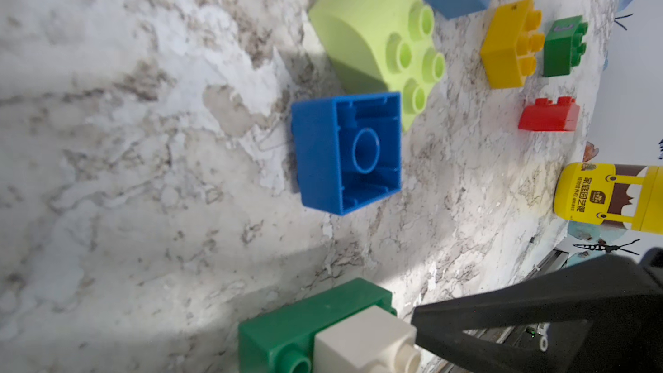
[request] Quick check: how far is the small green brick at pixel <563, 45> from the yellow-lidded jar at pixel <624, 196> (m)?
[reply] 0.212 m or so.
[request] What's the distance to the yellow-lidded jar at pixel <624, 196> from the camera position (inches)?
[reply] It's 14.1 in away.
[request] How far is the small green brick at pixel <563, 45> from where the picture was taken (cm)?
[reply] I'd estimate 26.0 cm.
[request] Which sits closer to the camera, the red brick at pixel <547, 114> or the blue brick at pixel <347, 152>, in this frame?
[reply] Closer: the blue brick
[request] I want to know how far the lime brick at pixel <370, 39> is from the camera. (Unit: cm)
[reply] 9.5 cm or so.
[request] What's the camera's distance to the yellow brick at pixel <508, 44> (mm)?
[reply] It's 176 mm away.
